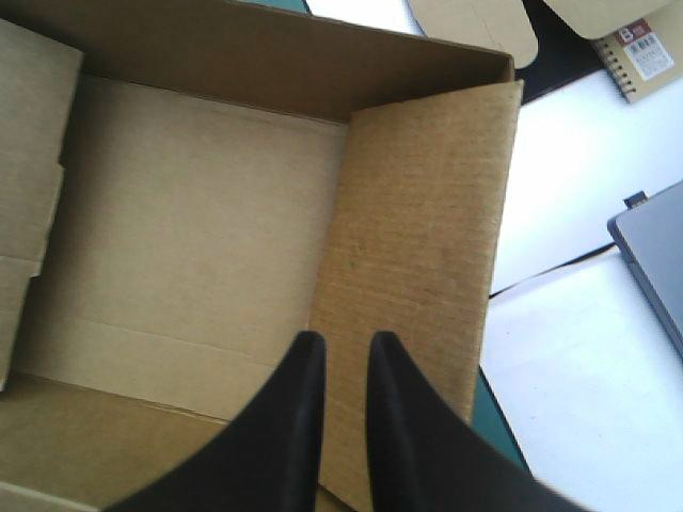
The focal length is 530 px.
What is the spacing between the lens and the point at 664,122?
1.311 feet

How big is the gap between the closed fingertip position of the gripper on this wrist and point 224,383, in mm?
191

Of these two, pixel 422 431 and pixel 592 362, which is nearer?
pixel 422 431

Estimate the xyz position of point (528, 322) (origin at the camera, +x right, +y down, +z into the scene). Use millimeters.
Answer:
(125, 61, 352)

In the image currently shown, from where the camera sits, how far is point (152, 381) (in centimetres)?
29.6

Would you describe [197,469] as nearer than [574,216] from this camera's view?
Yes

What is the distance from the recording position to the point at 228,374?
0.294 metres

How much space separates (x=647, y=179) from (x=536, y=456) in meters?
0.216

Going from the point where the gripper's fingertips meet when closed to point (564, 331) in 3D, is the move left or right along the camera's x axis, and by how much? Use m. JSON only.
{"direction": "right", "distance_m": 0.146}

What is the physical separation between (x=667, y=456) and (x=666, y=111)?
244 mm

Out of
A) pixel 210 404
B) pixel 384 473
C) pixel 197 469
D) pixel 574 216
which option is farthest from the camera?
pixel 574 216

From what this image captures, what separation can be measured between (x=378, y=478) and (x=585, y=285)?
30.3 cm

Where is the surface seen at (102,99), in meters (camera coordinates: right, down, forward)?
(-0.143, -0.080, 0.321)

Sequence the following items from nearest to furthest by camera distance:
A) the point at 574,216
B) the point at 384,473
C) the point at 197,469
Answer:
the point at 197,469, the point at 384,473, the point at 574,216

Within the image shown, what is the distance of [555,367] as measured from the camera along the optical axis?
0.345 metres

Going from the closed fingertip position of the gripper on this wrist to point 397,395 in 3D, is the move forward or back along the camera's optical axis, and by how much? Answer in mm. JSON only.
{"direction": "back", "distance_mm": 33}

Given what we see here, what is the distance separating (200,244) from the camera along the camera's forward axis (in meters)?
0.306

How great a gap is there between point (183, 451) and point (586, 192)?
32.4 centimetres

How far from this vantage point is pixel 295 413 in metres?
0.083

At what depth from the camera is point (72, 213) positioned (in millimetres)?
312

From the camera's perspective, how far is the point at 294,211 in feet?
1.003

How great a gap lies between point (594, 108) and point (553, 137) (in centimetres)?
3.8

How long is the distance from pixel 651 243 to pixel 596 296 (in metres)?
0.047

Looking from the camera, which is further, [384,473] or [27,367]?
[27,367]

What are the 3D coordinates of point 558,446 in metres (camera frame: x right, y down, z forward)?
(0.137, 0.135, 0.334)

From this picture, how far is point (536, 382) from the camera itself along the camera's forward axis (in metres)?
0.343

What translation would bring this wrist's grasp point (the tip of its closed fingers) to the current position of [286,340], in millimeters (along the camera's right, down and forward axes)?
(-31, 29, 173)
